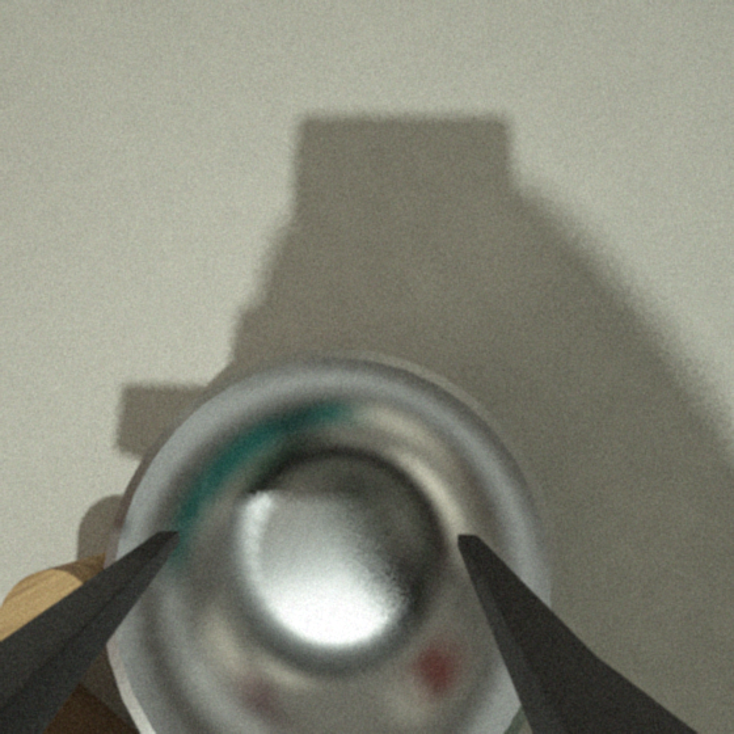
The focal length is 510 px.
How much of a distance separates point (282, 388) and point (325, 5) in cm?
17.7

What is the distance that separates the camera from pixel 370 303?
0.20 m

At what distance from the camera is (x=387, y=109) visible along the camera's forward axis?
0.21 m

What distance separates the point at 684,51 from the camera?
0.22m

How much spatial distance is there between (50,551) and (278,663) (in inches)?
3.42

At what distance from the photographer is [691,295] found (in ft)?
0.65

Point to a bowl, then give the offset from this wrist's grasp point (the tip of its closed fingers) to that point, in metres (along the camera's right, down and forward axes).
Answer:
(327, 555), offset (0.001, 0.012, 0.020)

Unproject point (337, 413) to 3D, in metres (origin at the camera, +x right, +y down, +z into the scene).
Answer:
(-0.010, 0.016, 0.174)

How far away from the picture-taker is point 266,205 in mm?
203

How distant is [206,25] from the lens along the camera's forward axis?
221 millimetres

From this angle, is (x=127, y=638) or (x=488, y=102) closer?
(x=127, y=638)

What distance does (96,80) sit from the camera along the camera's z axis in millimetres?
214

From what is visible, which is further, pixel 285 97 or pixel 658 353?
pixel 285 97

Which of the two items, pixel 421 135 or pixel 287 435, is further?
pixel 421 135

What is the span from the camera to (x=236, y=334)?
191mm

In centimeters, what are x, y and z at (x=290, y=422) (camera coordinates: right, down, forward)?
(-2.6, 1.9, 17.3)

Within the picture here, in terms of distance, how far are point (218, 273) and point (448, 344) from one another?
0.09m

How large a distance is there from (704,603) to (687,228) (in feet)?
0.46
